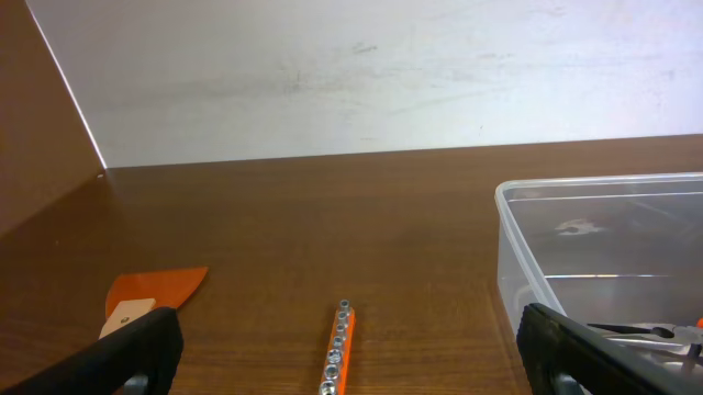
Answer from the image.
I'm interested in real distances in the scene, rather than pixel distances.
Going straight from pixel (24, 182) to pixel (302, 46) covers 47.1 cm.
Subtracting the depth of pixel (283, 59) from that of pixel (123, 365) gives -49.9 cm.
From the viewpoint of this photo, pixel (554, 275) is 33.3 cm away.
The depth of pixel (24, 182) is 53.5 cm.
